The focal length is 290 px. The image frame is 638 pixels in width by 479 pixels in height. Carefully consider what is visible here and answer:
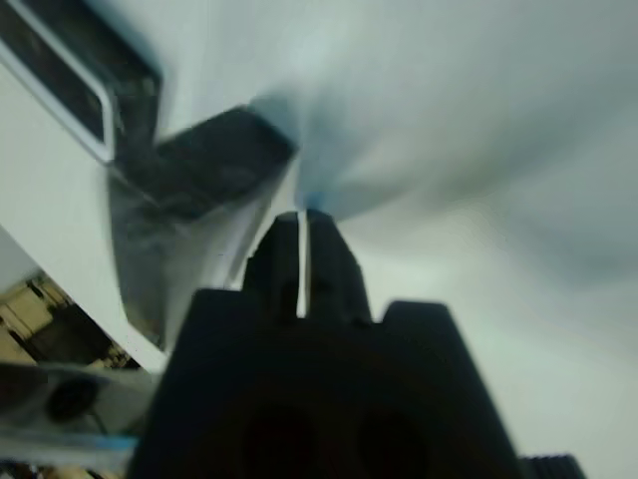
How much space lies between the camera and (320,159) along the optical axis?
10.1 cm

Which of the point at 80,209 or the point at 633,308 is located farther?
the point at 80,209

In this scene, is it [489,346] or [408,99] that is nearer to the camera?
[408,99]

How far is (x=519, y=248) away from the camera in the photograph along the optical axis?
84mm

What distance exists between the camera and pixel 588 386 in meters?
0.097

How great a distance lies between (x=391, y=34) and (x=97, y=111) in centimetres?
11.2

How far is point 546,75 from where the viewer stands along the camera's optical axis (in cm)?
6.1

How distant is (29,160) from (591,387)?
39.4 cm

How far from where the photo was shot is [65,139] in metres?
0.195

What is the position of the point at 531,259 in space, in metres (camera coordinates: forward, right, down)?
(0.084, 0.066, 0.006)

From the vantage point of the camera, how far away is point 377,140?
0.087 metres

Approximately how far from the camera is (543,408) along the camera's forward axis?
0.113 m

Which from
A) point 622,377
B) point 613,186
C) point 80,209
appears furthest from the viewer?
point 80,209

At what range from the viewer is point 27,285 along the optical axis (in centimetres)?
231.1

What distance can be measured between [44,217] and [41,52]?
0.298m

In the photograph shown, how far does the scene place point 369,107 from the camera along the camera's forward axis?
0.083 meters

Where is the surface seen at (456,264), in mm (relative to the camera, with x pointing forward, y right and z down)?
(98, 51, 8)

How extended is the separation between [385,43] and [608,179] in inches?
2.39

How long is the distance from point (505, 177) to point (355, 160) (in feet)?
0.135

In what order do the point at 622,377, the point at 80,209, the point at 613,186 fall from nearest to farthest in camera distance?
1. the point at 613,186
2. the point at 622,377
3. the point at 80,209

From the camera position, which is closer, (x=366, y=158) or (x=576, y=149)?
(x=576, y=149)

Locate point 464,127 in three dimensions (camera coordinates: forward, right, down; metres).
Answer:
(0.074, 0.041, -0.029)

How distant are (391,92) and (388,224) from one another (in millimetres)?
42
